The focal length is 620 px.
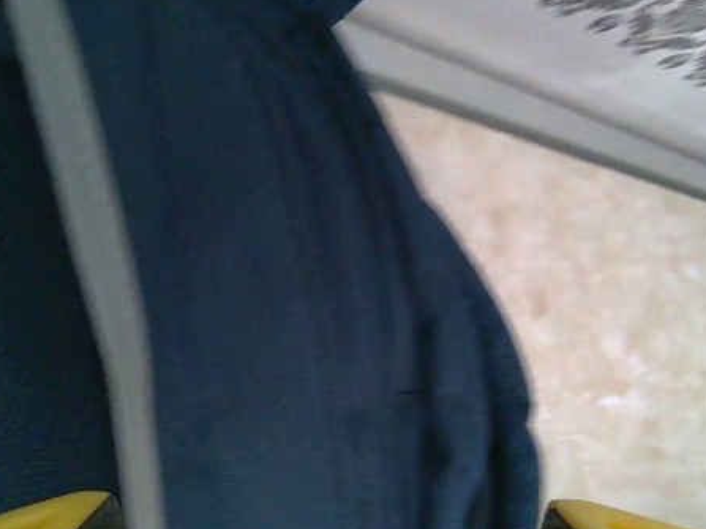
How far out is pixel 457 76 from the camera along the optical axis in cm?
31.6

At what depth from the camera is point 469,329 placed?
194 millimetres

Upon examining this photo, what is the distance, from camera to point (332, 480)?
0.499 ft

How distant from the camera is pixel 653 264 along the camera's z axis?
0.37m

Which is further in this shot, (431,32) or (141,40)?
(431,32)

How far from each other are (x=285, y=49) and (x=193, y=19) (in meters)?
0.03

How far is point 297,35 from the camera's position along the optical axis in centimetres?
18.2

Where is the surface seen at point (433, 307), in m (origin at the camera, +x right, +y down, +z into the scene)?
(0.024, 0.013, 0.186)

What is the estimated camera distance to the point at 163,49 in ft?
0.46

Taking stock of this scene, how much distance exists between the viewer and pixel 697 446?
0.38m

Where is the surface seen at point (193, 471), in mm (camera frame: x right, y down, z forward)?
(-34, 45, 130)

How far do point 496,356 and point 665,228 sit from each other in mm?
239

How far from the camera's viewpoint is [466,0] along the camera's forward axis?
0.29 meters

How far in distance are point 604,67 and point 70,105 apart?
0.30m

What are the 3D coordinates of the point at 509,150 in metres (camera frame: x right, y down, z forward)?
(0.078, -0.056, 0.316)

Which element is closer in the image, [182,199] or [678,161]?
[182,199]

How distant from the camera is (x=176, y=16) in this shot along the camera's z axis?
0.14m

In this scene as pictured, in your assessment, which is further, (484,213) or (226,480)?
(484,213)

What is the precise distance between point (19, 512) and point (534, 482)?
0.554 feet

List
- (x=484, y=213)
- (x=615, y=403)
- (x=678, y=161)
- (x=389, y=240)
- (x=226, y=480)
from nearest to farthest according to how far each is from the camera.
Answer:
(x=226, y=480) → (x=389, y=240) → (x=484, y=213) → (x=615, y=403) → (x=678, y=161)

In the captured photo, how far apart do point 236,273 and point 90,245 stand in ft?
0.12

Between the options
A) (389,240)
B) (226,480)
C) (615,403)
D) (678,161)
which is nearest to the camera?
(226,480)
